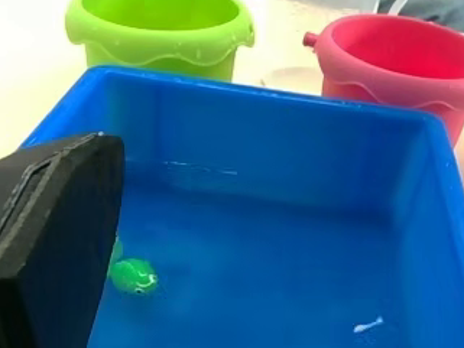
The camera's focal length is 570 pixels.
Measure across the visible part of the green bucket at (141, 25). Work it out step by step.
Physical size ~ 11.5 cm
Edges: (65, 17), (253, 38)
Size in the image = sqrt((253 - 65)**2 + (38 - 17)**2) = 189 px
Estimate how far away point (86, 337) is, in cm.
7.8
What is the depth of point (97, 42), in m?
0.341
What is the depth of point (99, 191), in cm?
8.3
